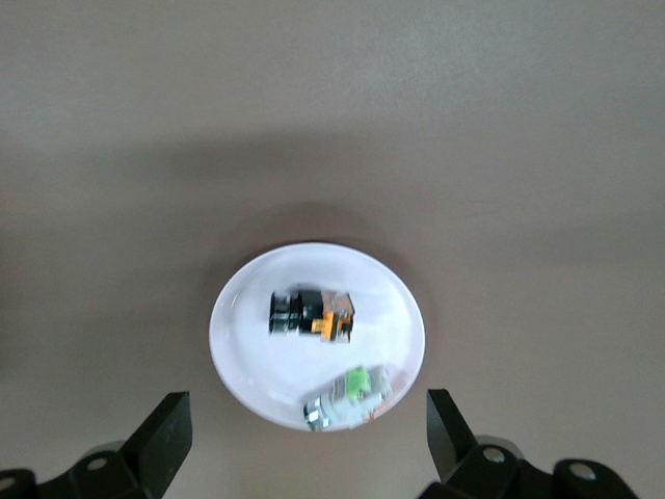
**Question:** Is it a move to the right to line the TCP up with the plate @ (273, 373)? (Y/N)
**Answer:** N

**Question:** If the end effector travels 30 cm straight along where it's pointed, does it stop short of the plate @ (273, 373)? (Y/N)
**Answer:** N

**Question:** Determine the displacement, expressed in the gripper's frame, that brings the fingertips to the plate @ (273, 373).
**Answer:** 4.4 cm to the left, 7.9 cm down and 20.5 cm forward

